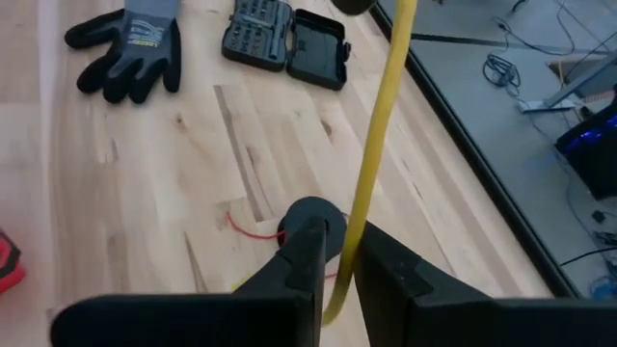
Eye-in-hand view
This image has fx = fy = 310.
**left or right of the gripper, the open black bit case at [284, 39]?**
left

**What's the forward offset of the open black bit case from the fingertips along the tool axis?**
about 42.0 cm

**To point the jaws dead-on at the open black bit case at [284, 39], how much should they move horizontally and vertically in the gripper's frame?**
left 4.9 cm, then up 8.4 cm

